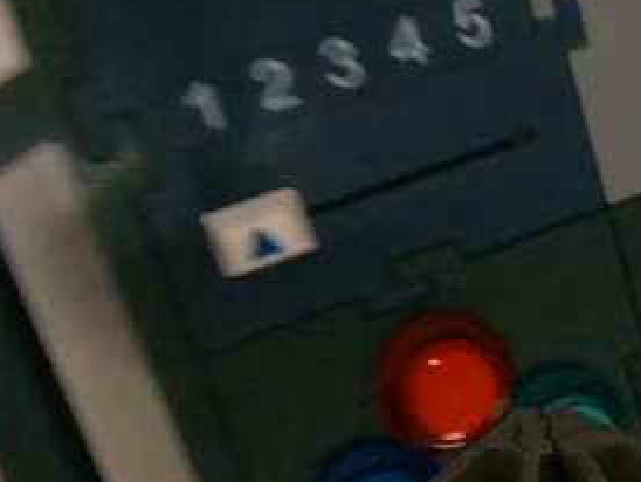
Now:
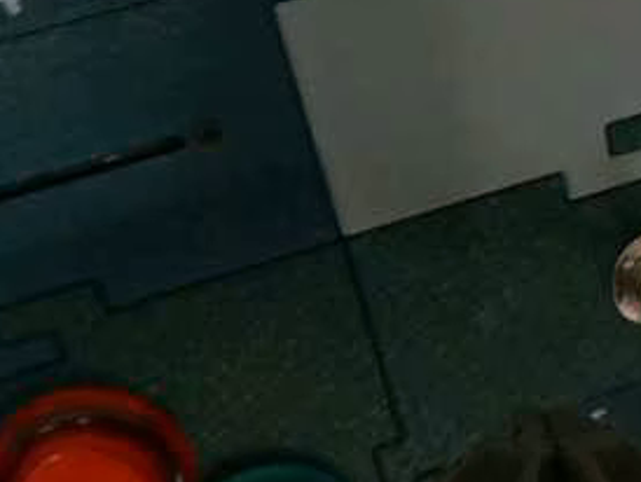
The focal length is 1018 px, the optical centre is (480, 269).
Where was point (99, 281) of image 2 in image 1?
[459, 237]
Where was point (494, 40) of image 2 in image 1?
out of view
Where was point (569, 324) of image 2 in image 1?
out of view
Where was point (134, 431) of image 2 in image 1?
[480, 341]
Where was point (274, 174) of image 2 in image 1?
[567, 162]
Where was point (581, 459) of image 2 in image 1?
on the gripper
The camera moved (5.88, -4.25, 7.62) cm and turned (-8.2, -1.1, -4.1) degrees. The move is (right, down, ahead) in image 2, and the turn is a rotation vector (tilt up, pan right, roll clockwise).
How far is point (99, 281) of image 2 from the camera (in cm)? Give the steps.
In image 1: (459, 237)
Lens distortion: small
Without the rotation = (459, 237) rotated by (8.2, 1.1, 4.1) degrees = (486, 89)
Disparity in x = 486 - 99 = 387 px
Pixels from centre = 486 - 480 = 6 px
Depth = (focal length * move right - pixels from centre * move ahead) / disparity = (1018 * 5.88 - 6 * 7.62) / 387 = (5985.84 - 45.72) / 387 = 5940.12 / 387 = 15.3 cm
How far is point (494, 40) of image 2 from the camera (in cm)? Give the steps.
In image 1: out of view, so can't triangulate
Estimated depth: about 15.7 cm
